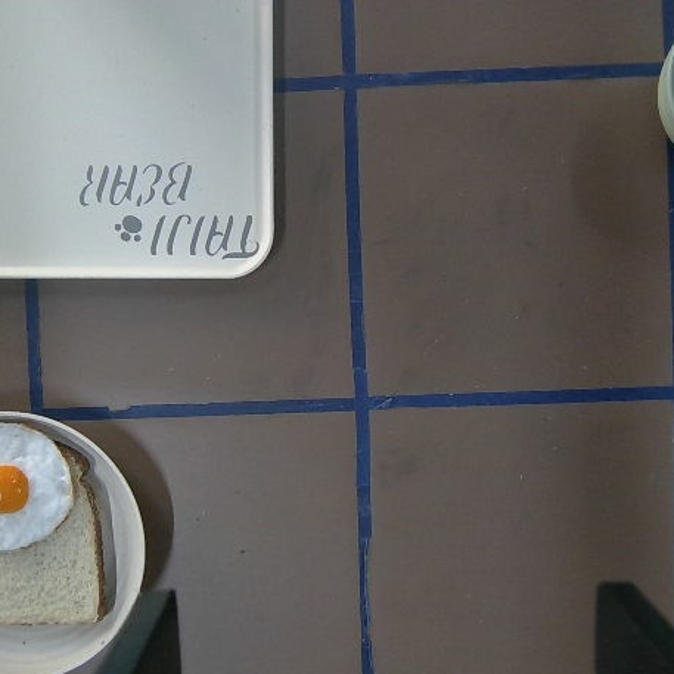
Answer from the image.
Q: Quick one: fingertip distance to the egg-topped slice at [9, 472]?
A: 0.415 m
Q: Is the bread leftward or rightward of the gripper?
A: left
Q: If I'm looking through this camera, how far away is the bread?
A: 0.506 m
